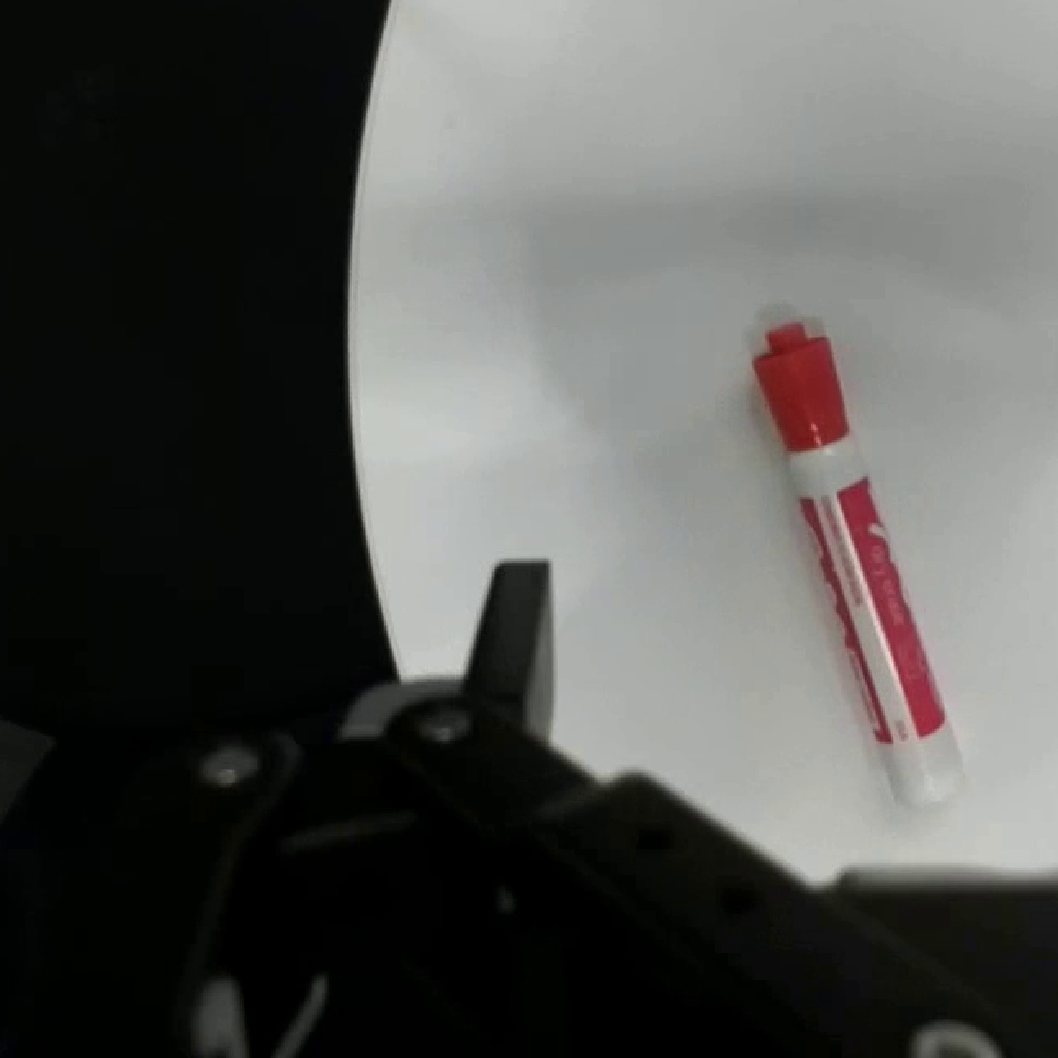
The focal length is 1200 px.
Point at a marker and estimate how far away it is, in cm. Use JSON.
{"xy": [800, 376], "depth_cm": 27.8}
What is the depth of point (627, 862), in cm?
8.9
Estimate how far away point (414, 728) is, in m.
0.114
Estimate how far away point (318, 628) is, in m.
0.635
